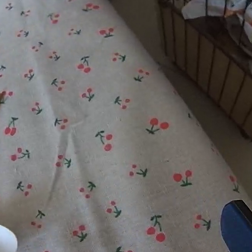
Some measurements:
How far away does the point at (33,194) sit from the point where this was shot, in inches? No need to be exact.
Roughly 8 in from the viewpoint.

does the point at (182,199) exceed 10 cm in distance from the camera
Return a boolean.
True

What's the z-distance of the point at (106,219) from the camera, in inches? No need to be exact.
Looks like 8 in.

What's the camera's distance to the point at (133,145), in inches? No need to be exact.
8 in.

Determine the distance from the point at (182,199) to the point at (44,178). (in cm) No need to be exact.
They're about 10 cm apart.

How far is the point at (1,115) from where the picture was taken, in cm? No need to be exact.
Somewhere near 24 cm.

